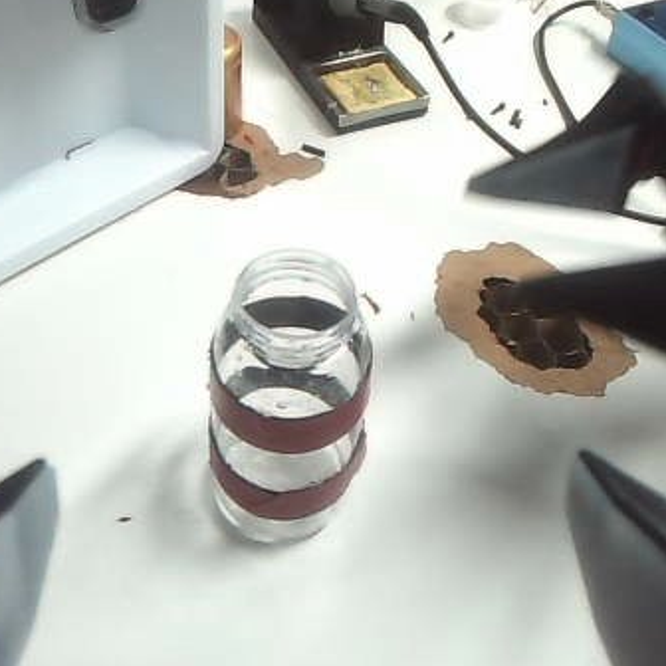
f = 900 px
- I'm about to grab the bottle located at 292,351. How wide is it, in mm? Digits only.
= 59
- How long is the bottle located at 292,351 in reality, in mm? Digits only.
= 125
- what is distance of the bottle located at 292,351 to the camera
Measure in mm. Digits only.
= 326
